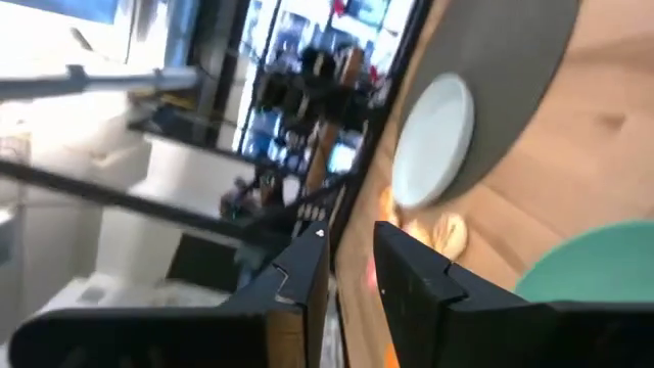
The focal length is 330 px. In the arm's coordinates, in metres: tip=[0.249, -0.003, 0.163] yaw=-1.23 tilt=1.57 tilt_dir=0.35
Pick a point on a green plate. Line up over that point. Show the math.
Green plate: at (598, 269)
Spot straight below the gripper: right of the picture
Error right in the picture: about -0.016 m
Error up in the picture: about 0.068 m
Picture right, in the arm's axes = (cos(yaw), sin(yaw)) = (cos(-1.23), sin(-1.23)) = (0.334, -0.942)
Picture up, in the arm's axes = (-sin(yaw), cos(yaw)) = (0.942, 0.334)
Move = error right * picture right + error up * picture up = -0.016 * (0.334, -0.942) + 0.068 * (0.942, 0.334) = (0.059, 0.038) m
Goal = tip + move = (0.249, -0.003) + (0.059, 0.038) = (0.308, 0.035) m
Length of the move = sqrt(0.059^2 + 0.038^2) = 0.070 m
Already lined up (within 0.02 m)? 0.070 >= 0.02, so no
